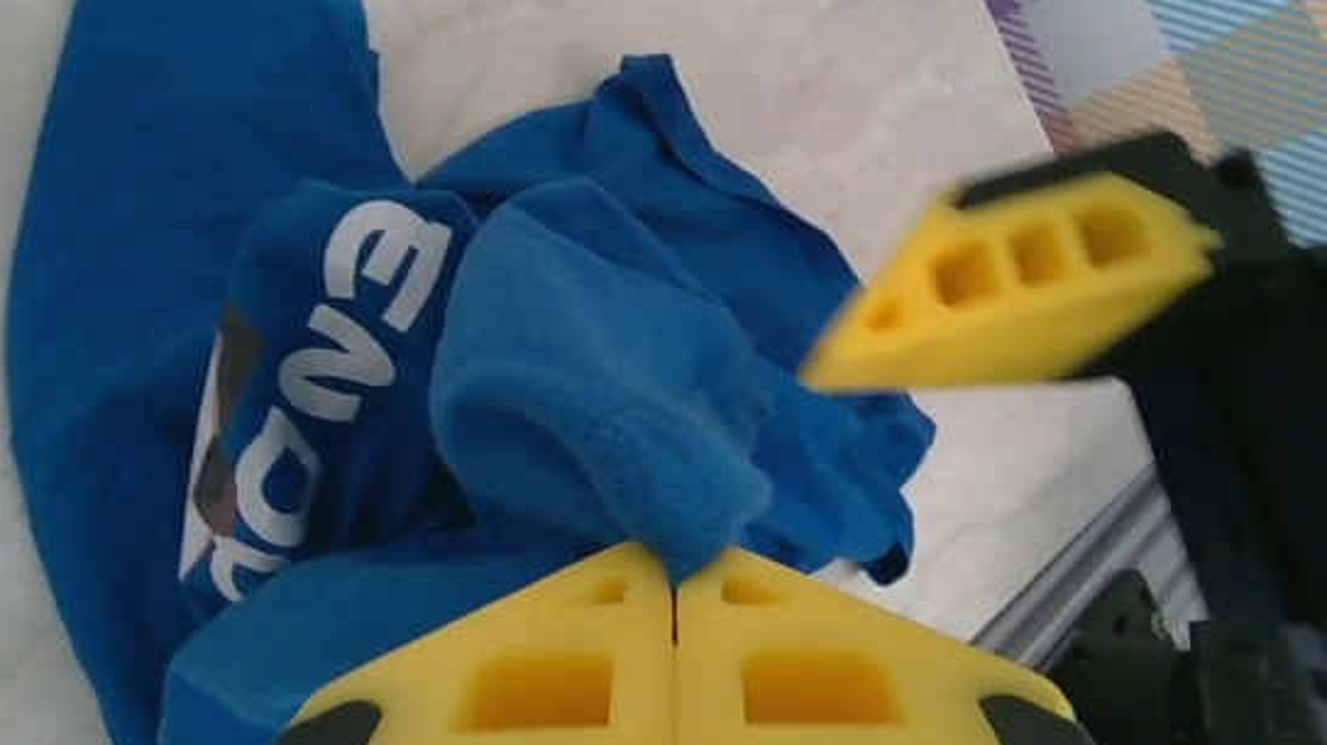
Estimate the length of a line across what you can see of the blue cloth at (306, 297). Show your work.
Physical span ≈ 28.4 cm
Opposite edges: (10, 401), (716, 155)
Apparent span = √((716 - 10)² + (401 - 155)²) = 748 px
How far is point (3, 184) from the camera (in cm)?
29.3
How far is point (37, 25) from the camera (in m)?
0.313
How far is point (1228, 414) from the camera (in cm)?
17.5
